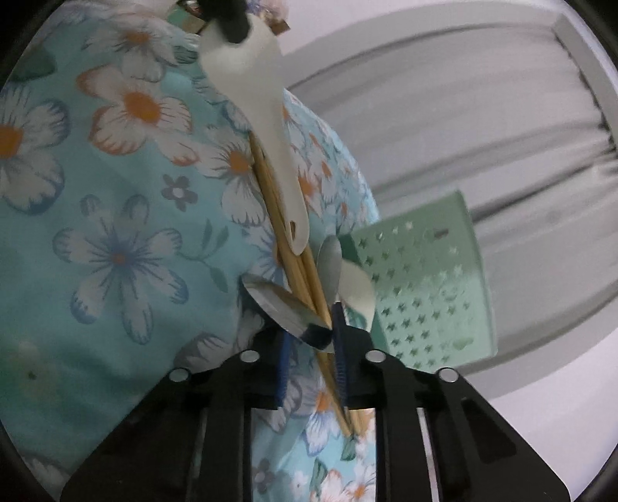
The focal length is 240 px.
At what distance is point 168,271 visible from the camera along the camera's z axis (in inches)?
2.75

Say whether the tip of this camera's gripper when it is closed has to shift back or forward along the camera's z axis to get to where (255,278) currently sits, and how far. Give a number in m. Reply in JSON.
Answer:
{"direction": "back", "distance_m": 0.023}

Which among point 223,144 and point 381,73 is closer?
point 223,144

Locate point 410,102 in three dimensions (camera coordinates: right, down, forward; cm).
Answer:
(48.0, -77.1, 95.8)

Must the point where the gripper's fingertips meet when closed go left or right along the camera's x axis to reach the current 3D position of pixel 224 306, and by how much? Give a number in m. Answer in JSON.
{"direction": "left", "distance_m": 0.037}

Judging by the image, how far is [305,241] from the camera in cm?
13.9

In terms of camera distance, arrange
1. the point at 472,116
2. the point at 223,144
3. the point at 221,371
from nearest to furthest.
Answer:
the point at 221,371, the point at 223,144, the point at 472,116

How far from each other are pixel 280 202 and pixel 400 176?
109.9 cm

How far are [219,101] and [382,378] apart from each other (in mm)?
169

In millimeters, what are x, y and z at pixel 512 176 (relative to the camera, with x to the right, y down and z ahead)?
(939, -372, 800)

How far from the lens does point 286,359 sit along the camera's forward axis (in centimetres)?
8.4

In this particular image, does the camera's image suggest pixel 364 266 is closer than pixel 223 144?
No

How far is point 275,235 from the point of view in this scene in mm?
135

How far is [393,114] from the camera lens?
101.0 centimetres

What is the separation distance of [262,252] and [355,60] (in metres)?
1.43

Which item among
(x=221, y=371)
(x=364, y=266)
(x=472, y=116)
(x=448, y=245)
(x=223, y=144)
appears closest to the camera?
(x=221, y=371)

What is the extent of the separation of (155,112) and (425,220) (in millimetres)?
210

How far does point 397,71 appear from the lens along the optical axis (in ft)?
3.06

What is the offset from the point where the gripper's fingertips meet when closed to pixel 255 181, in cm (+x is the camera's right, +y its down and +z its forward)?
(-3.7, -8.0, 0.5)

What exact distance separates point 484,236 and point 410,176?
492 millimetres

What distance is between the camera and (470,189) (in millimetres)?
908

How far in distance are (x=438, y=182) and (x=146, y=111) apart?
113.2cm

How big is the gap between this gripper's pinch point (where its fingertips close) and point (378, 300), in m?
0.11

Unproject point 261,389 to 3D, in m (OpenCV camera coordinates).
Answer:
(-0.017, 0.042, 0.064)

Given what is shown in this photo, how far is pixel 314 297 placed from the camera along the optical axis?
0.14m

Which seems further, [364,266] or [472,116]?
[472,116]

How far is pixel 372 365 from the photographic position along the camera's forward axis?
0.07 metres
